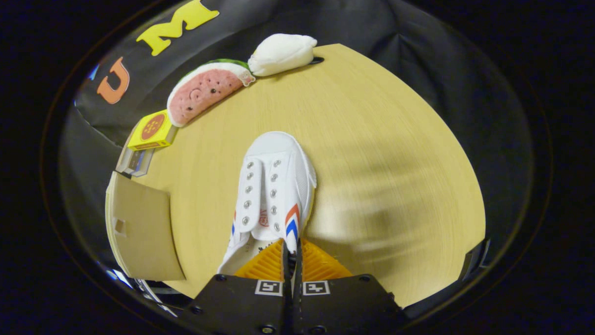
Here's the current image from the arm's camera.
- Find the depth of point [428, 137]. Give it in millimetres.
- I'd estimate 162 mm.
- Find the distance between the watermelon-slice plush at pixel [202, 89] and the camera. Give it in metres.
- Approximately 0.315 m.
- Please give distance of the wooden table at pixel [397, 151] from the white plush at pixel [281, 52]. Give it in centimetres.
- It's about 33.8 cm.
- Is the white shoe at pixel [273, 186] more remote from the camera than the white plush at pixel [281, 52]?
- No
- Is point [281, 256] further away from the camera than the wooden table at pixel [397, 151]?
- No
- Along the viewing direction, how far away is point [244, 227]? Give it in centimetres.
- I'd estimate 13.7 cm.
